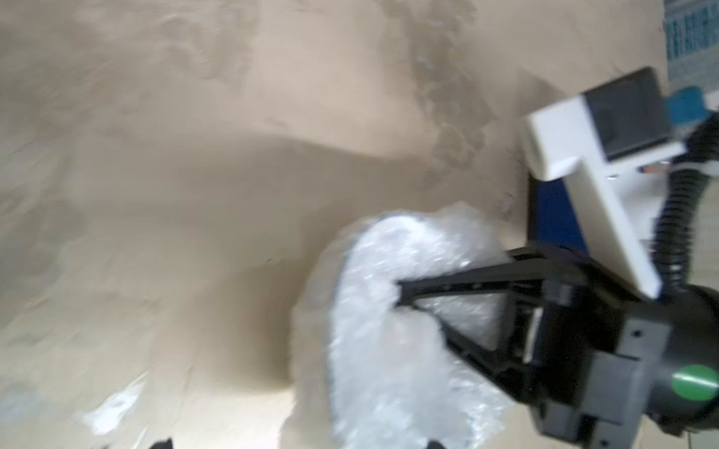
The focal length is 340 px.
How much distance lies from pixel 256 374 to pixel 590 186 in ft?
0.60

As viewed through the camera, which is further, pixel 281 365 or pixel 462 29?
pixel 462 29

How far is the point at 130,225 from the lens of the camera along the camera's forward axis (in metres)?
0.14

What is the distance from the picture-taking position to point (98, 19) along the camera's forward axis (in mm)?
139

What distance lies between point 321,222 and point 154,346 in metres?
0.11

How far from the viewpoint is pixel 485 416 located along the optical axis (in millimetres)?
184

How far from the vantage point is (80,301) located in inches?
5.12

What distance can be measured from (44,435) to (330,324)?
0.418ft

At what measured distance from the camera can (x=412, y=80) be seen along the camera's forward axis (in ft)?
0.83

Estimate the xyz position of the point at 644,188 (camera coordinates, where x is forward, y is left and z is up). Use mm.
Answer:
(182, -129, 15)

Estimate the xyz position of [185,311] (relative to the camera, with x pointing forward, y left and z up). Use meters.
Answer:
(0.155, 0.086, -0.040)

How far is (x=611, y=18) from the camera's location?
17.89 inches

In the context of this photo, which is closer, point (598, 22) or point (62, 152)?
point (62, 152)

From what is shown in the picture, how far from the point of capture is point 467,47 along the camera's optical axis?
0.948 ft

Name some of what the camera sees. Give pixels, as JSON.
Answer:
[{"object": "bubble wrap", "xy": [390, 341]}]

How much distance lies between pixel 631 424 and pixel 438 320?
78mm

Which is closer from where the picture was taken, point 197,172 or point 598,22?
point 197,172

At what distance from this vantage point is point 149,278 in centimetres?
14.7
